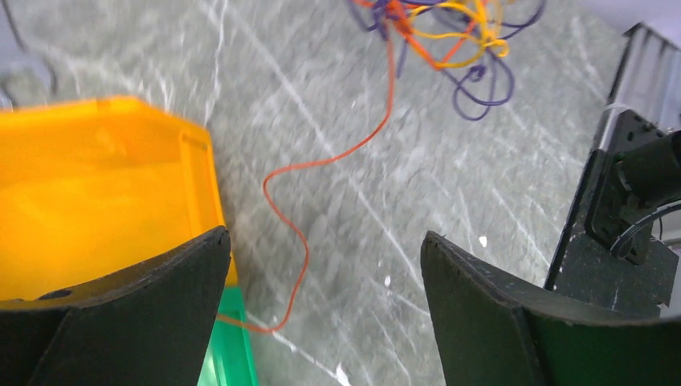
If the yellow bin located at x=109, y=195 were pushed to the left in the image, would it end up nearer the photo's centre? No.
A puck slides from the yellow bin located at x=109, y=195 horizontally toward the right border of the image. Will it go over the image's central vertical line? Yes.
